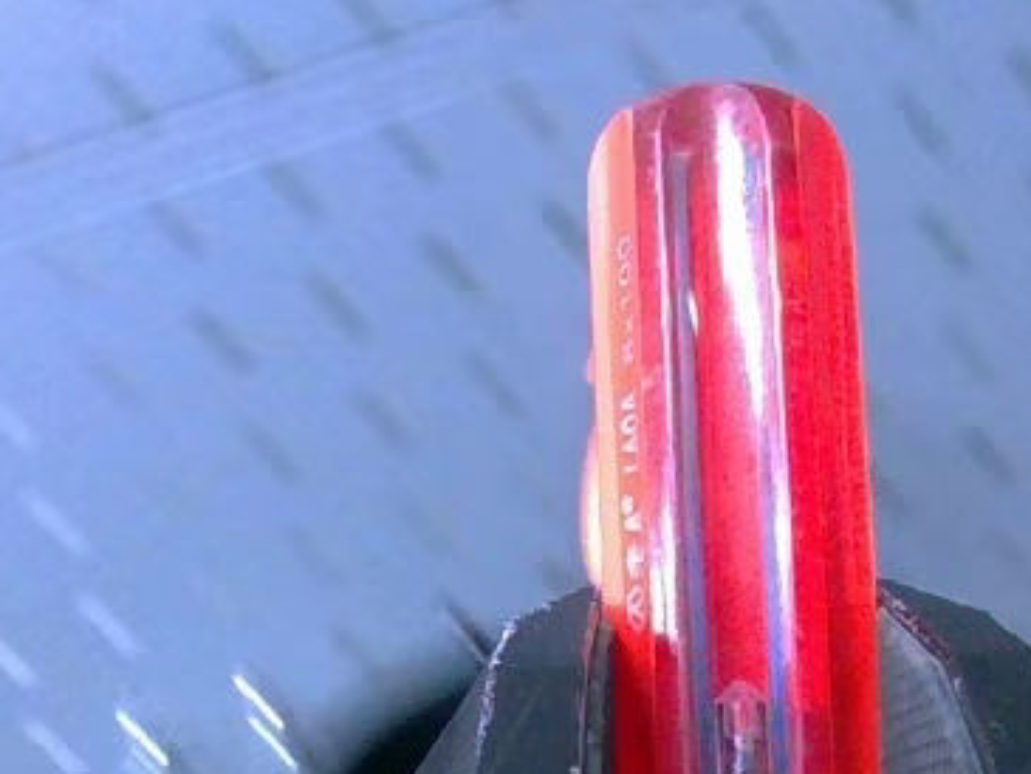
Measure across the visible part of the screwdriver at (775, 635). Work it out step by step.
True size ≈ 2.2 cm
Edges: (615, 645), (877, 629)
Apparent size = √((877 − 615)² + (645 − 629)²) = 262 px
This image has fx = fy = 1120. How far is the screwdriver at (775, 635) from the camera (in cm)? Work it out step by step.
Distance = focal length × true size ÷ apparent size = 1120 × 2.2 ÷ 262 = 9.4 cm
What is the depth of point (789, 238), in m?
0.093
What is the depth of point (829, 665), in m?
0.089
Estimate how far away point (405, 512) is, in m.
0.247
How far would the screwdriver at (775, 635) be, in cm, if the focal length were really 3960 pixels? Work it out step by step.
Distance = focal length × true size ÷ apparent size = 3960 × 2.2 ÷ 262 = 33.3 cm
